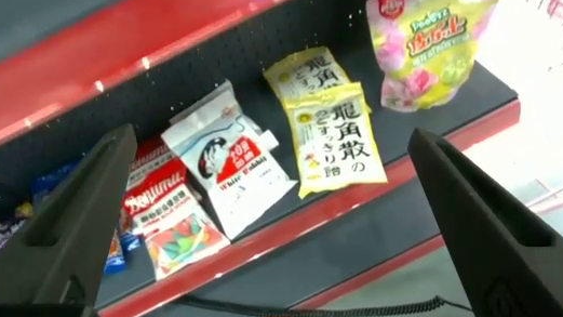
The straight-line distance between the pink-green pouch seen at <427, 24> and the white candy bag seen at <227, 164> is 35.2 cm.
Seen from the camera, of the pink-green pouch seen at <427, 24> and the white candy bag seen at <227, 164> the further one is the white candy bag.
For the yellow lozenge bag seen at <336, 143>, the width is 12.2 cm.
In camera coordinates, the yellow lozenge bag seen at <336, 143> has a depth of 56.8 cm.
